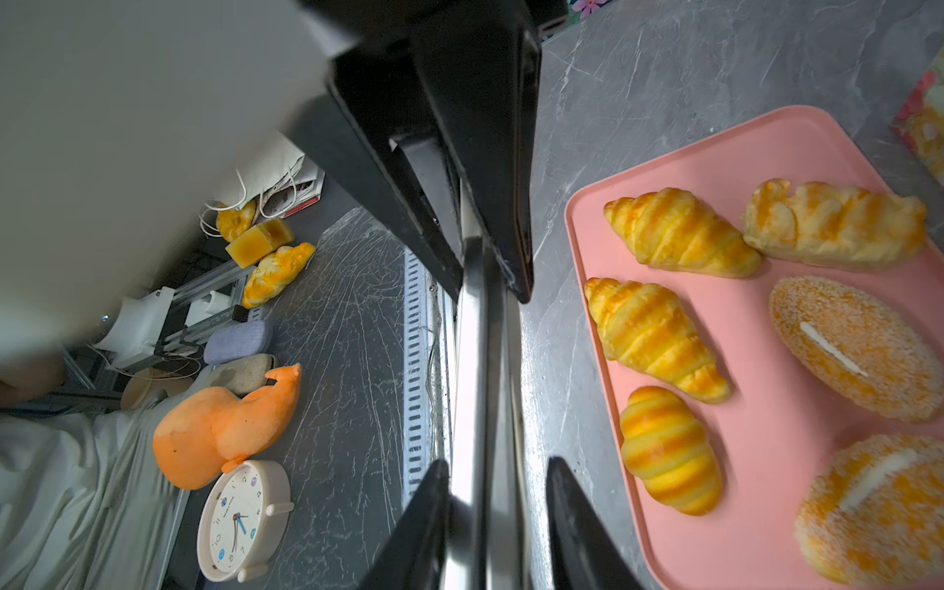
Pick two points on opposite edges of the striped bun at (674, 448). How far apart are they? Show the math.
Actual size ≈ 6.4 cm
Opposite edges: (640, 479), (702, 424)
Size in pixels = √((702 - 640)² + (479 - 424)²) = 83 px
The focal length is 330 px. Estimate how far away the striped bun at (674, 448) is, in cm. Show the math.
Distance = focal length × actual size / size in pixels = 330 × 6.4 / 83 = 25.4 cm
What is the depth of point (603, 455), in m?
0.317
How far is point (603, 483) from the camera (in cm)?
30.9
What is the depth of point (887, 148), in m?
0.305
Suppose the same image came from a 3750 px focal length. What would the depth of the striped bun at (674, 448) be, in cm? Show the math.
Distance = focal length × actual size / size in pixels = 3750 × 6.4 / 83 = 289.2 cm
